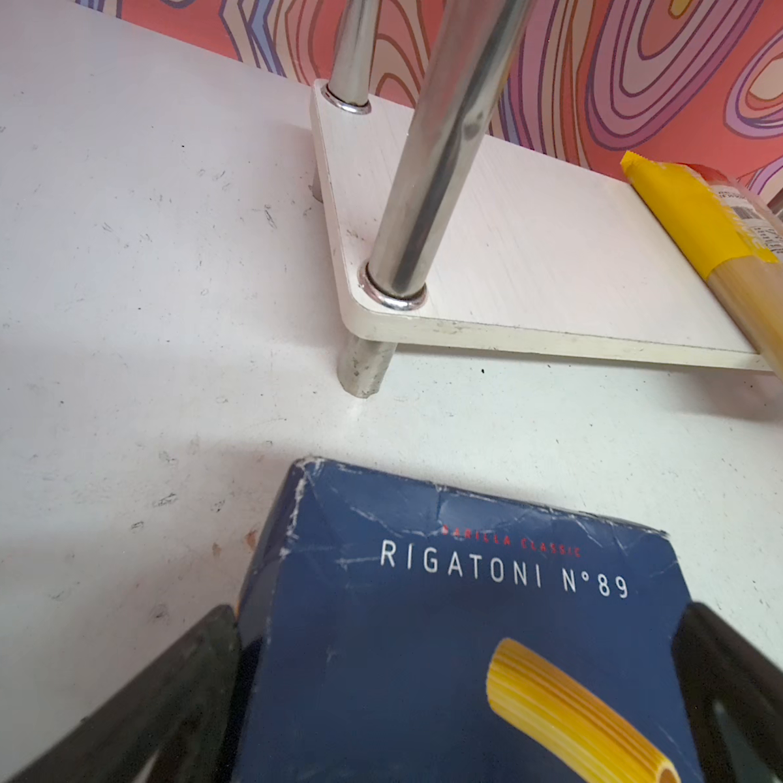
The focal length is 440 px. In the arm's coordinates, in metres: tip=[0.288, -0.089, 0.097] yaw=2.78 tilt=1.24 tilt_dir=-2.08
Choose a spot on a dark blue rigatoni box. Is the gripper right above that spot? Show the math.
Dark blue rigatoni box: at (457, 626)
Going straight down, the gripper lands at: (416, 661)
Error right in the picture ≈ 0.011 m
Error up in the picture ≈ 0.008 m
Picture right, in the arm's axes = (cos(yaw), sin(yaw)) = (cos(2.78), sin(2.78)) = (-0.935, 0.354)
Picture up, in the arm's axes = (-sin(yaw), cos(yaw)) = (-0.354, -0.935)
Move = error right * picture right + error up * picture up = 0.011 * (-0.935, 0.354) + 0.008 * (-0.354, -0.935) = (-0.013, -0.004) m
Goal = tip + move = (0.288, -0.089) + (-0.013, -0.004) = (0.275, -0.093) m
Distance to move = sqrt((-0.013)^2 + (-0.004)^2) = 0.014 m
Lined up (within 0.02 m)? 0.014 < 0.02, so yes
